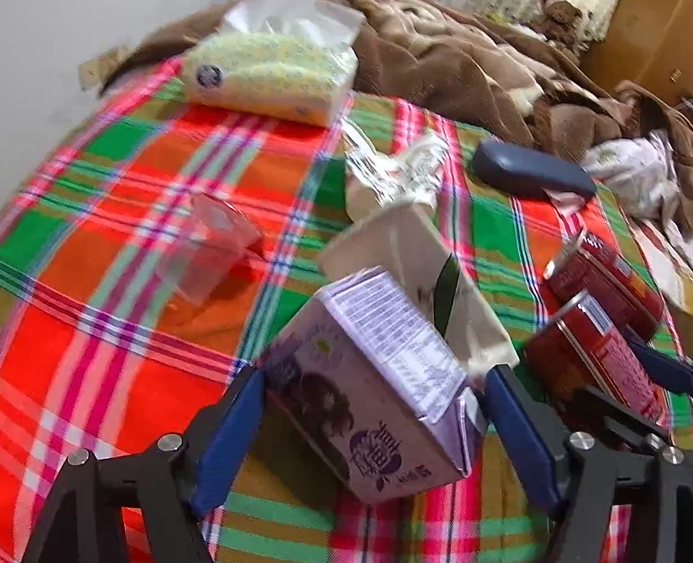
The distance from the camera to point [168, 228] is 17.6 cm.
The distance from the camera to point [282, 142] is 24.1 cm.
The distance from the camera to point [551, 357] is 14.8 cm.
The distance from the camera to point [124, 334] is 13.7 cm.
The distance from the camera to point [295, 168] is 22.6 cm.
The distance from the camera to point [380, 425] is 9.5 cm.
